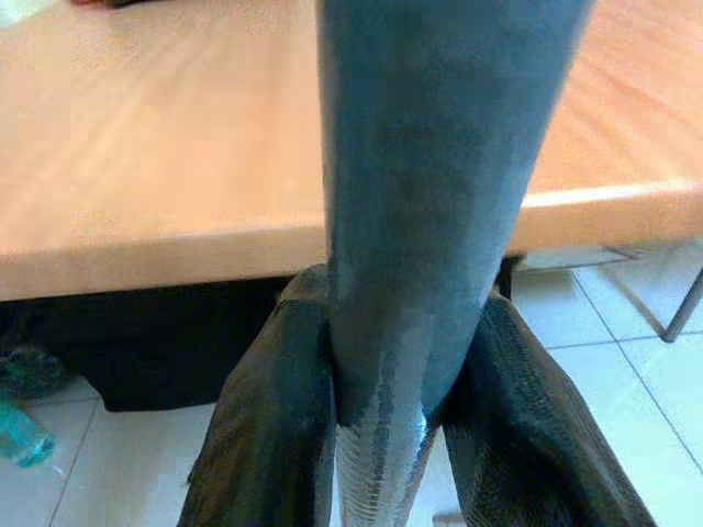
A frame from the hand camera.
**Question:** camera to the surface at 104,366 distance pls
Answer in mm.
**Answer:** 811

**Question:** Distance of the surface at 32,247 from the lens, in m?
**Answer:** 0.162

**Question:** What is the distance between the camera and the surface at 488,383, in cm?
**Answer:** 6.3

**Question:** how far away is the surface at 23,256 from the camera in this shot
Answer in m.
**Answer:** 0.163

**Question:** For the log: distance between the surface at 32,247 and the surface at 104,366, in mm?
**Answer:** 756

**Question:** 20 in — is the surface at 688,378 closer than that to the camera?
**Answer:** no

